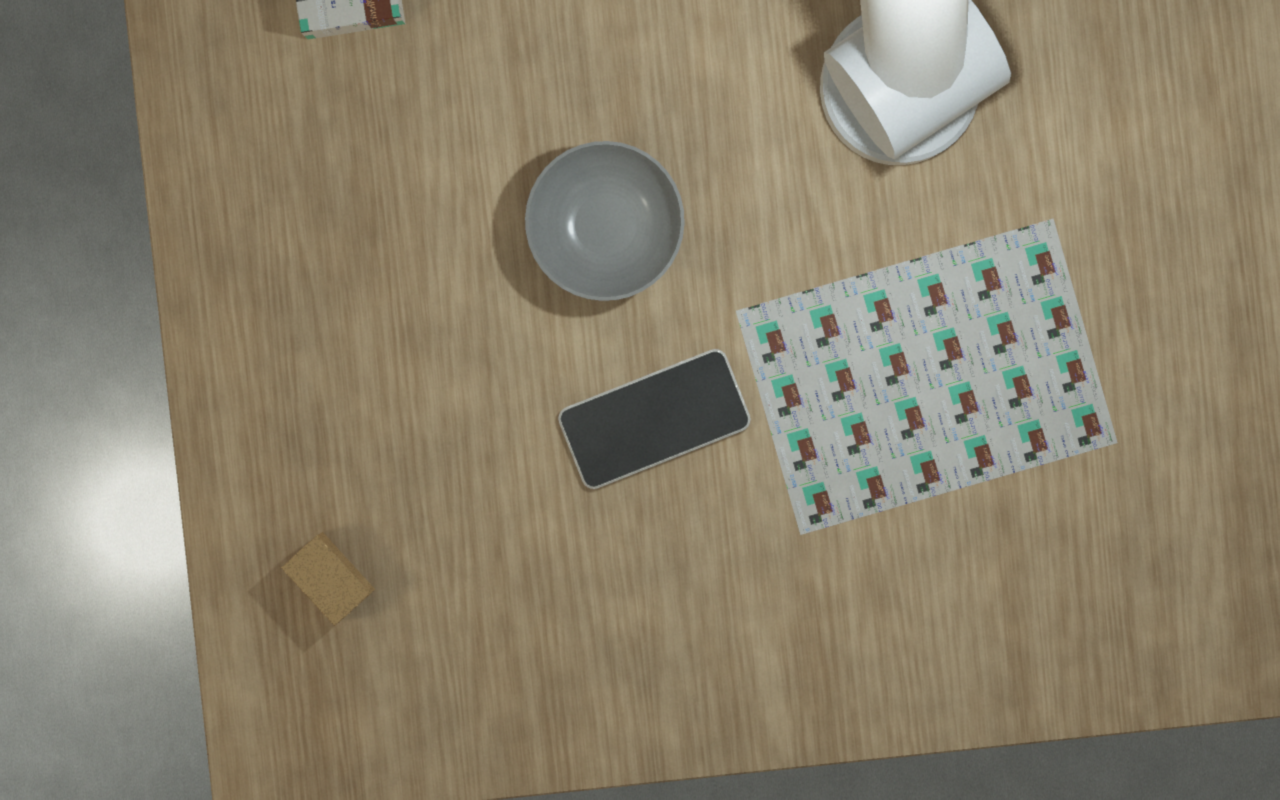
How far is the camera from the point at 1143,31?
1.85 meters

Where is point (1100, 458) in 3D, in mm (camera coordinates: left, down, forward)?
(-415, 53, 1855)

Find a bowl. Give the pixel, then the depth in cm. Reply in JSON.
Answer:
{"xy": [604, 220], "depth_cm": 184.7}

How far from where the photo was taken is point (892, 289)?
1851 millimetres

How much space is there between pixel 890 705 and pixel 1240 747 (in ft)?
3.68

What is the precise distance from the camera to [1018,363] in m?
1.85

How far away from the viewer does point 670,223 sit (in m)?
1.82

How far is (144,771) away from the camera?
2.80m

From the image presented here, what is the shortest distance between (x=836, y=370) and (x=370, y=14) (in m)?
0.52

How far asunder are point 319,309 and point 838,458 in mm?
486

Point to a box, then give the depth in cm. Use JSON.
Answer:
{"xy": [328, 578], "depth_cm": 182.2}

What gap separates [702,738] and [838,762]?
0.409 feet

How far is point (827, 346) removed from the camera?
185.3 centimetres

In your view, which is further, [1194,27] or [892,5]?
[1194,27]

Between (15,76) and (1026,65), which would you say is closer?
(1026,65)

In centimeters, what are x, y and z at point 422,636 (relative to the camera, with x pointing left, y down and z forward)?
(19.6, 21.3, 185.9)

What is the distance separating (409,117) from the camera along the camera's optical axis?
1849 mm

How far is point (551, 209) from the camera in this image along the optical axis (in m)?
1.83

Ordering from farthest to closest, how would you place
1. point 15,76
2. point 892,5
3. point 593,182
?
point 15,76, point 593,182, point 892,5
